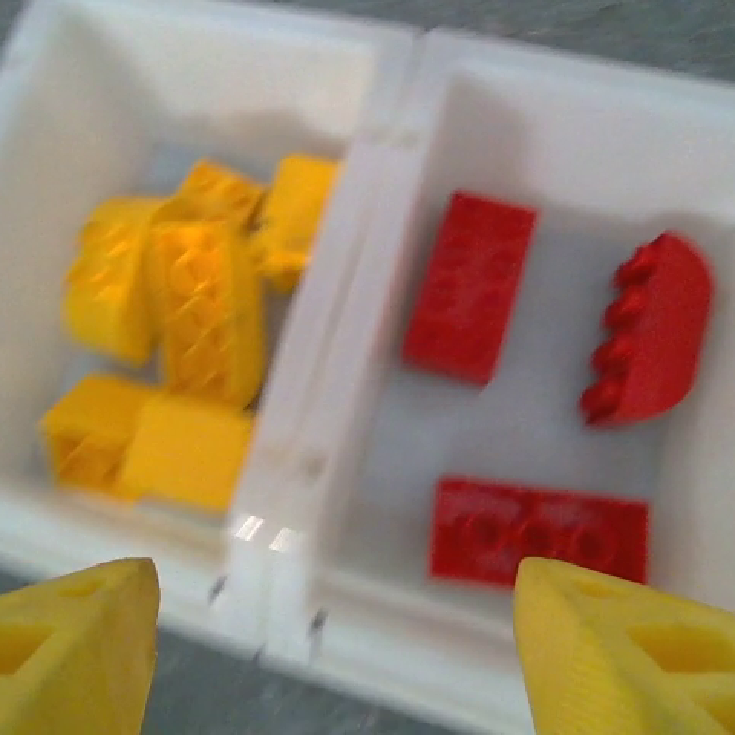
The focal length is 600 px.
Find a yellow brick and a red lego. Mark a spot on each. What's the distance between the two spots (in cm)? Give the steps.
Yellow brick: at (187, 452), depth ≈ 18.9 cm
Red lego: at (467, 297), depth ≈ 20.3 cm
Difference across the image ≈ 10.4 cm
Depth difference = 20.3 - 18.9 = 1.4 cm
Distance = √(difference across the image² + depth difference²) = √(10.4² + 1.4²) = 10.5 cm
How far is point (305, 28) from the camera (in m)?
0.171
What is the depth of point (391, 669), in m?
0.163
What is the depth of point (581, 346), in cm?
21.6
